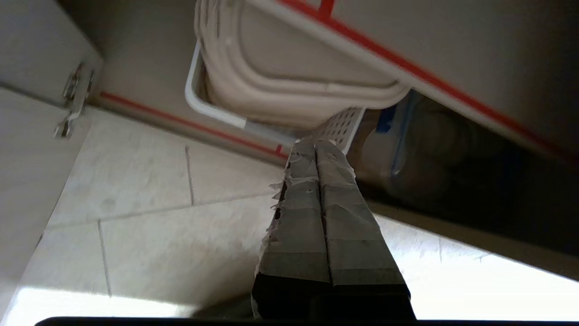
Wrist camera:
Looking at this photo, what's the depth of the white perforated basket at [344, 124] (centimetres)?
50.3
Looking at this photo, would you say the tiled floor at [149, 190] is nearer to the camera than the metal hinge at [73, 102]? (Y/N)
N
I'd like the distance from the camera to the spot at [472, 278]. I need it in centimetres.
100.0
Checking: how far is the spot at [282, 117] from my camera right now (centimetres)?
44.2
Between the tiled floor at [149, 190] and the metal hinge at [73, 102], how far is it (centimetres)?
25.2
I'd like the distance from the camera to the spot at [135, 35]. I need it in centimetres.
52.5
At what distance from the camera does the spot at [225, 50] appear (centimetres)?
28.4
Determine whether the spot at [522, 121] is positioned at a distance of less than 50 cm from the camera. (Y/N)
Y
